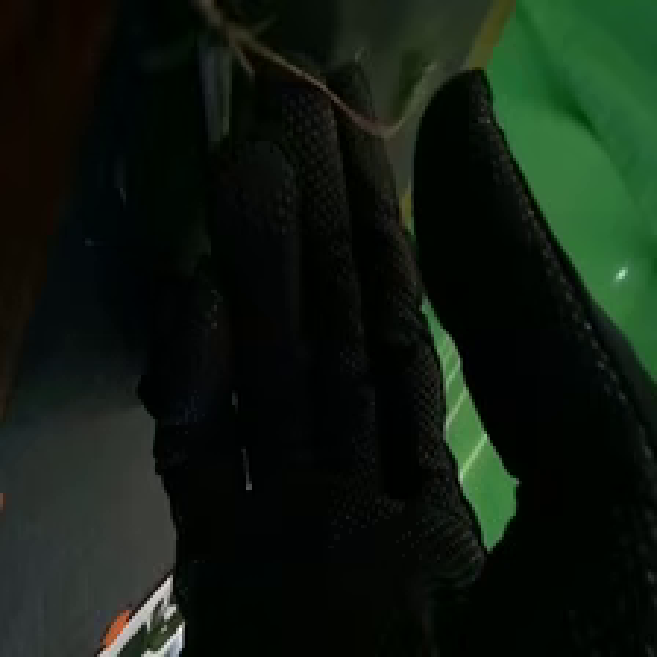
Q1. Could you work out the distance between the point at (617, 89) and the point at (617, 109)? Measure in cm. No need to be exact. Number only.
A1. 3

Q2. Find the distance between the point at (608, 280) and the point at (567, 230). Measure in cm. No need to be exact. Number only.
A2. 16

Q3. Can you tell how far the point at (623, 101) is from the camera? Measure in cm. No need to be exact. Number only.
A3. 103

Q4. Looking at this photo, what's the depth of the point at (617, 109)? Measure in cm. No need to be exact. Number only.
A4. 103

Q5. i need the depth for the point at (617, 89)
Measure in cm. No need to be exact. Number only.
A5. 103

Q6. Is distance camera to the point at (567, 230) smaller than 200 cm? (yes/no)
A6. Yes

